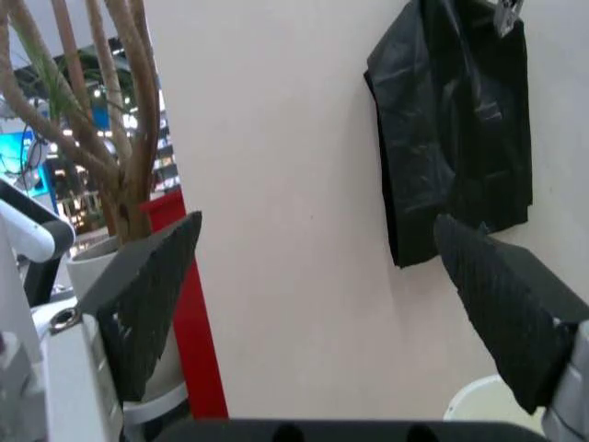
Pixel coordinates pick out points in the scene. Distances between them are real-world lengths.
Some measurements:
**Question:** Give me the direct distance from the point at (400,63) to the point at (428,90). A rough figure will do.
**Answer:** 65mm

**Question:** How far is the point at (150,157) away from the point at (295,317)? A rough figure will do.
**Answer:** 647mm

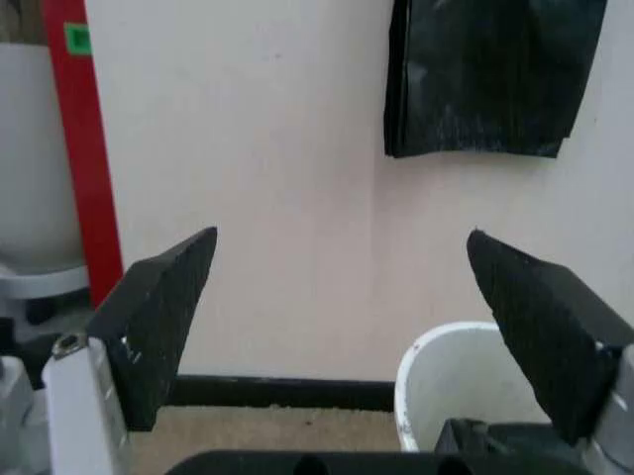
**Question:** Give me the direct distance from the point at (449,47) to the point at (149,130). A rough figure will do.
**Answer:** 445mm

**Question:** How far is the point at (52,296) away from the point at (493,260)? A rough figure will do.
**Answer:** 983mm

